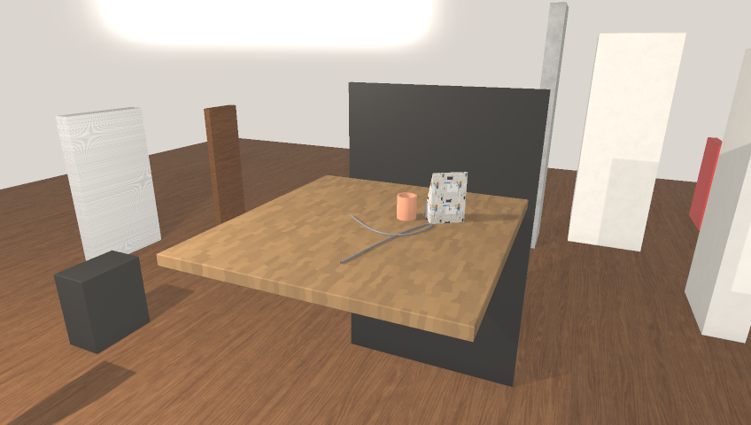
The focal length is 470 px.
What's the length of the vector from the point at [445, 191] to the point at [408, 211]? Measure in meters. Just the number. 0.109
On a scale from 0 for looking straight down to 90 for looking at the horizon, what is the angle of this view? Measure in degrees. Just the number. 71
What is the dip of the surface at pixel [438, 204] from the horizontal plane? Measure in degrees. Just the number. 90
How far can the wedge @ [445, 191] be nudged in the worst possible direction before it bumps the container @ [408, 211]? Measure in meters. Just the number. 0.024
